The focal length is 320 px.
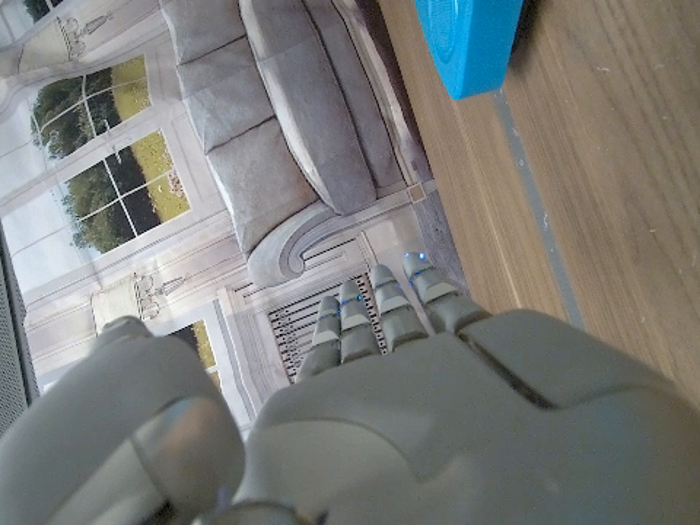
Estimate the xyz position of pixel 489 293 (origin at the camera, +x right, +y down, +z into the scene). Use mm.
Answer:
(179, 39, 447)

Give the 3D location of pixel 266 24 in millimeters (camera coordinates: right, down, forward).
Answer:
(-158, -402, 600)

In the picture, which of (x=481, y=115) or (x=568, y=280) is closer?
(x=568, y=280)

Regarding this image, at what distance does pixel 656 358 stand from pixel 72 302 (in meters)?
0.84

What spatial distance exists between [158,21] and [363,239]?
0.61m

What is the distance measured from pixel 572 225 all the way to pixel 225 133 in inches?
21.22

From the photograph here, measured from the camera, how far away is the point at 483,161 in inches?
14.22

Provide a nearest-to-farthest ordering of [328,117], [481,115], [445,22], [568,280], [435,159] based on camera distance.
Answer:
[445,22] < [568,280] < [481,115] < [435,159] < [328,117]

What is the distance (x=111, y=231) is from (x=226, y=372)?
34.8 cm

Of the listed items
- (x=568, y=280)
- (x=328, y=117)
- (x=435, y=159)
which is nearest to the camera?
(x=568, y=280)

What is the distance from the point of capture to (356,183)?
56.8cm

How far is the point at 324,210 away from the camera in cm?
56.4

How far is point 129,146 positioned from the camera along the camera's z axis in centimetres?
58.0

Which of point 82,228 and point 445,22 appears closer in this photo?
point 445,22

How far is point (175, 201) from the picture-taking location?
22.98 inches

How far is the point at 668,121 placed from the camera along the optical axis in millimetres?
165

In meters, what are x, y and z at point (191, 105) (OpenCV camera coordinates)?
(-0.292, -0.263, 0.575)

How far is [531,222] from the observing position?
30.0cm

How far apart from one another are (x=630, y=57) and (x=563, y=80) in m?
0.05

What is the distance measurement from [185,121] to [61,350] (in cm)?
48.1

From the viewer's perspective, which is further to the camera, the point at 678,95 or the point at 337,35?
the point at 337,35

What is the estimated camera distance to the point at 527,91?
25.8 centimetres

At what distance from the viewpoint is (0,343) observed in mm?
1024
